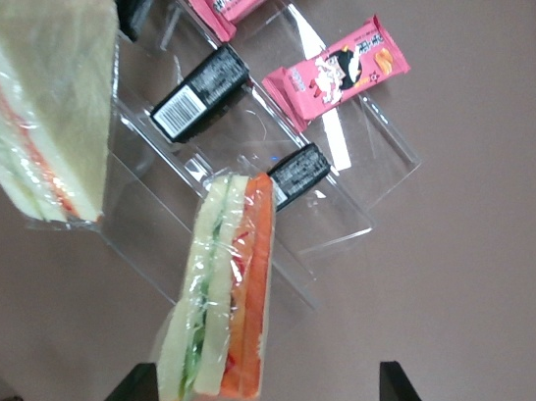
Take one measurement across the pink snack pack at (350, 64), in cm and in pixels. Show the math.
Actual size: about 11.8 cm
Edges: (280, 105), (393, 41)
Size in the image = sqrt((393 - 280)^2 + (105 - 41)^2) = 130 px
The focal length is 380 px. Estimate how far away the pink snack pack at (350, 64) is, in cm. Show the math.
Distance = focal length * actual size / size in the image = 380 * 11.8 / 130 = 34.5 cm
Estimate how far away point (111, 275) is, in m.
0.426
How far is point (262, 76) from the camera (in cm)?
39.2
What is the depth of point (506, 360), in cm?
48.2
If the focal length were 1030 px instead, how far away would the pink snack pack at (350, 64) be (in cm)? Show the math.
Distance = focal length * actual size / size in the image = 1030 * 11.8 / 130 = 93.5 cm
